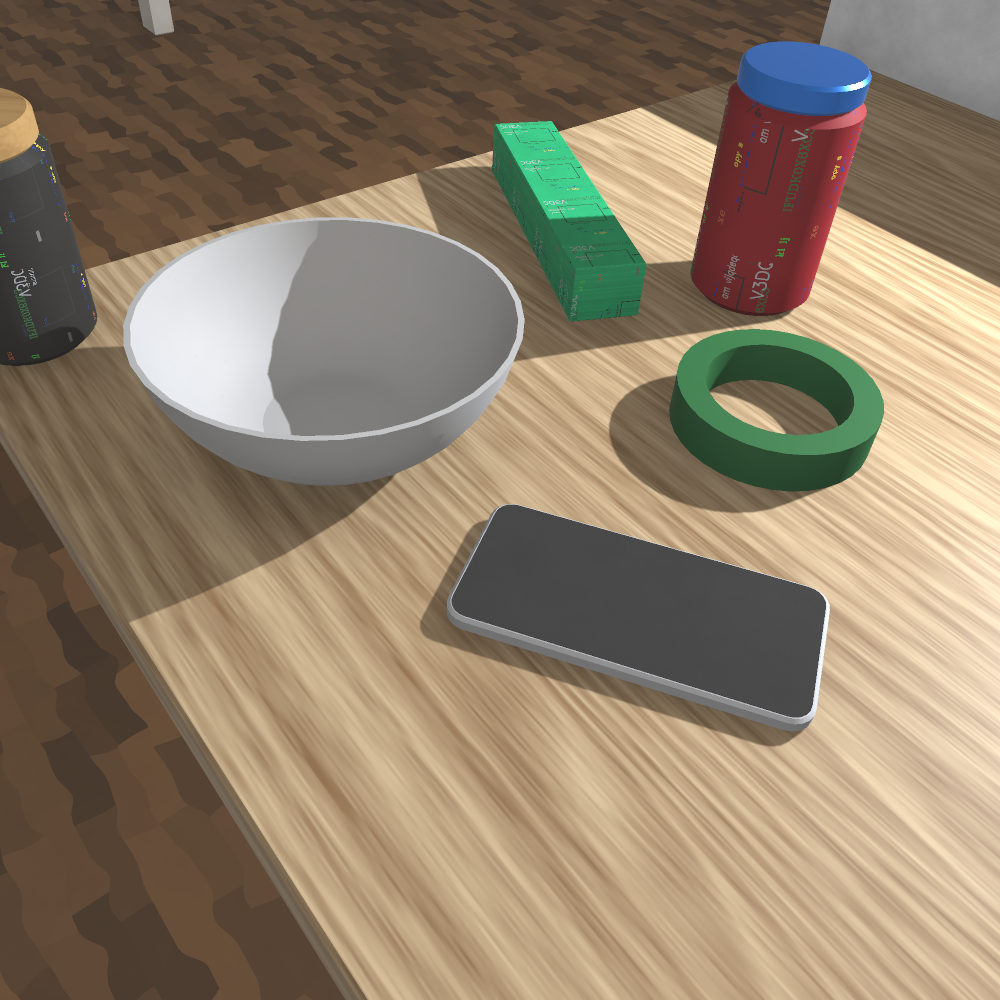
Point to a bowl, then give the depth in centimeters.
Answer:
(325, 346), 52.7 centimeters

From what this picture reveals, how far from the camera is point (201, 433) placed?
0.401 metres

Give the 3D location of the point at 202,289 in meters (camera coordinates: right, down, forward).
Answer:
(-0.152, -0.107, 0.492)

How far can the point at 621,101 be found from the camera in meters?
2.554

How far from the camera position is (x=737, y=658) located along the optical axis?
1.283 feet

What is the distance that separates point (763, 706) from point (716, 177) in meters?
0.321

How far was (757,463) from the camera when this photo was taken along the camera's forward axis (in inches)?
18.46

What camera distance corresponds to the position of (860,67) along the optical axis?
51.5cm

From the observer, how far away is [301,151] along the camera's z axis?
2246 mm

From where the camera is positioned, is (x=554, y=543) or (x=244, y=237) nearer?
(x=554, y=543)

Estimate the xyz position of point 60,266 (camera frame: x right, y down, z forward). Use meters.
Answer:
(-0.226, -0.120, 0.496)

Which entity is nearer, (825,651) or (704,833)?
(704,833)

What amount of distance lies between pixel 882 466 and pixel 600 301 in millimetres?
185

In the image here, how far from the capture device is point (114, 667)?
1193 mm

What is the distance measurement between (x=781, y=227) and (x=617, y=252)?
9.3 centimetres

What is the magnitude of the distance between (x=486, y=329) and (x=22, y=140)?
236 millimetres

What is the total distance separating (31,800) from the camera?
1.062 metres

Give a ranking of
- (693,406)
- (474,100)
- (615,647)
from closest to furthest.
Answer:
(615,647) → (693,406) → (474,100)
